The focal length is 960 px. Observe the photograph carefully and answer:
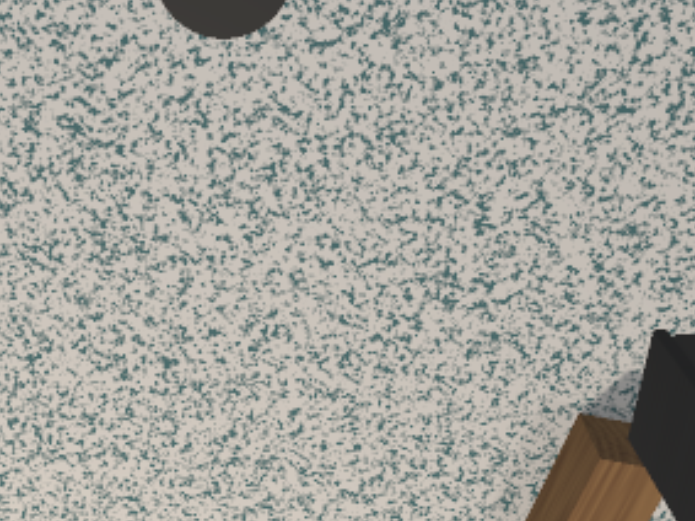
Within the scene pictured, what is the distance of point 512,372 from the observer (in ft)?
1.489

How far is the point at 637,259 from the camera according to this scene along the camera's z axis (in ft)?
1.404

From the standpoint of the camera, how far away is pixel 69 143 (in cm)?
37.7

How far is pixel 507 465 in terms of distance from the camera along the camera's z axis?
48.3 cm
